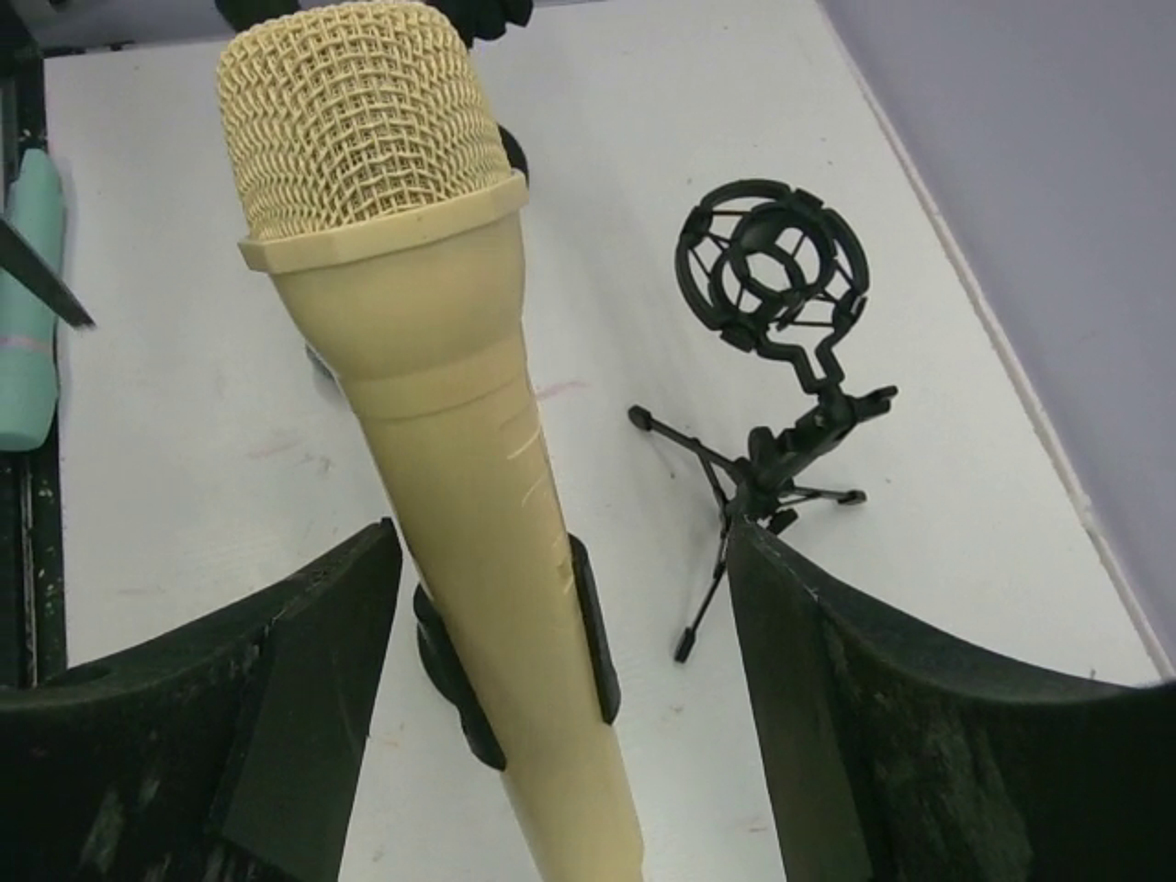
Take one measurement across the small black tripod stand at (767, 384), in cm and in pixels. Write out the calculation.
Real size: about 29.1 cm
Endpoints: (687, 659), (821, 204)
Apparent size = sqrt((821 - 687)^2 + (659 - 204)^2) = 474 px
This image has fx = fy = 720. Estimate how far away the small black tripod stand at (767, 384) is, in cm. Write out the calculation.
Depth = focal length * real size / apparent size = 720 * 29.1 / 474 = 44.2 cm
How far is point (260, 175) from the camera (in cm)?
11.2
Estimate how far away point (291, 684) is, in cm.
9.7
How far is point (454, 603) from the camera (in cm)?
14.6
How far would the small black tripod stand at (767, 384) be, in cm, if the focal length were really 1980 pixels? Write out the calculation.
Depth = focal length * real size / apparent size = 1980 * 29.1 / 474 = 121.6 cm
